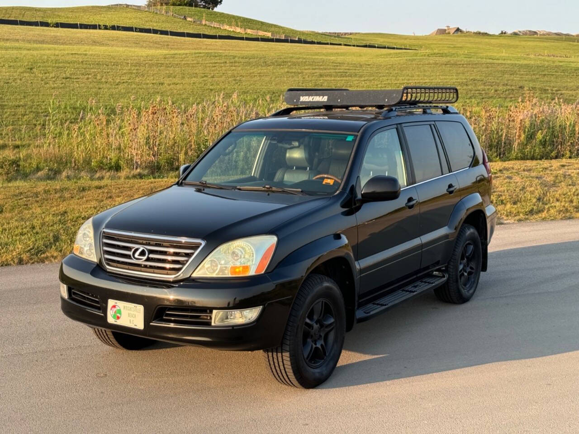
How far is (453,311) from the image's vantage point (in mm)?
6398

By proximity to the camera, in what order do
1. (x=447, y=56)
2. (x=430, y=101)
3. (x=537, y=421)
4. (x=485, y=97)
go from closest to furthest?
(x=537, y=421) < (x=430, y=101) < (x=485, y=97) < (x=447, y=56)

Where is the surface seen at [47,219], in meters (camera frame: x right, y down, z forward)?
(-3.39, 0.03, 9.77)

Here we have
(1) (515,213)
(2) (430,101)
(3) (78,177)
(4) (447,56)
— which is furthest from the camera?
(4) (447,56)

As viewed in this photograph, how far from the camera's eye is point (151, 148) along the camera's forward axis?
1439cm

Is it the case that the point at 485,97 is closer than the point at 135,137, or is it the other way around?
the point at 135,137

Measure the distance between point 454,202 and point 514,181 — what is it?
7.79 meters

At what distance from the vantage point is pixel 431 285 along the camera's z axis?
236 inches

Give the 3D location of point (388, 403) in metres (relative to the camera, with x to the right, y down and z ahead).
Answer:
(0.61, 1.16, 4.32)

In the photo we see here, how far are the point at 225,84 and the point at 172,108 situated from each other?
2171cm

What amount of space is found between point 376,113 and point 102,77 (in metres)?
32.2

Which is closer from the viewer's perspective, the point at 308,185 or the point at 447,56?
the point at 308,185

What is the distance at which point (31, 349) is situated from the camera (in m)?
5.21

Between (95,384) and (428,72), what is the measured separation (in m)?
43.7

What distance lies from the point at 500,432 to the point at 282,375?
1351 millimetres

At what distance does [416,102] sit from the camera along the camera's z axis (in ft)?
22.2

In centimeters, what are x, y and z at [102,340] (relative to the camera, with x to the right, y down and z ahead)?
(-140, 93, 522)

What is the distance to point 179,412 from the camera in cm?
418

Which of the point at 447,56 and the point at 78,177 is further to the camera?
the point at 447,56

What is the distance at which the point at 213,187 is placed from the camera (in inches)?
216

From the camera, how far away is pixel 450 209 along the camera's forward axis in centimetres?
641

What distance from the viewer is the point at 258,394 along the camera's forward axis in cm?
448

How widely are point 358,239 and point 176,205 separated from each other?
1.33 meters
